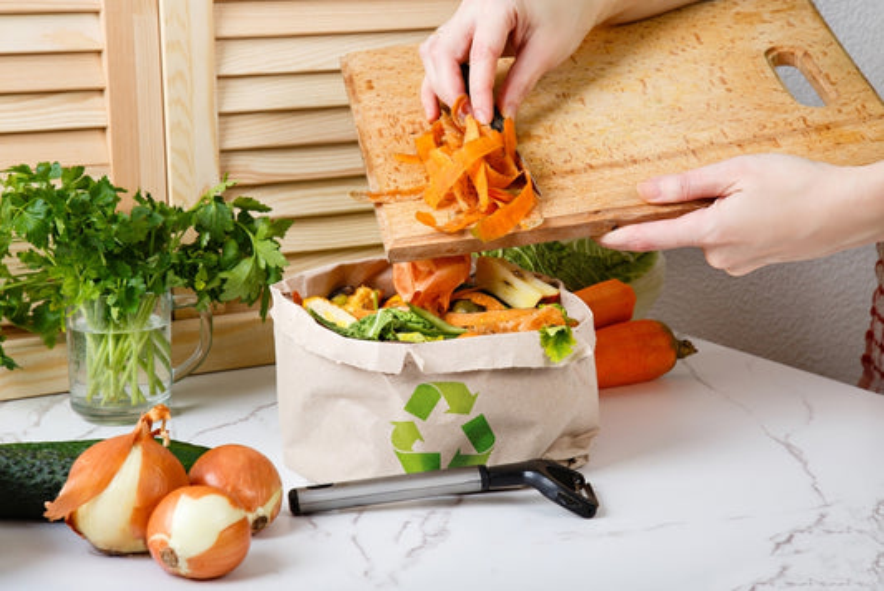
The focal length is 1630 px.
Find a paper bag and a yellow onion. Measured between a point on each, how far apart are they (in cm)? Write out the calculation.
Paper bag: at (423, 392), depth ≈ 95.8 cm
Yellow onion: at (120, 487), depth ≈ 88.6 cm
Gap in the image plane ≈ 17.1 cm
Depth gap = 95.8 - 88.6 = 7.2 cm
Total distance = √(gap in the image plane² + depth gap²) = √(17.1² + 7.2²) = 18.6 cm
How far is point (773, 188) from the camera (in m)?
1.000
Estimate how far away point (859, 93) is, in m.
1.096
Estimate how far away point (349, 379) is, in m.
0.967
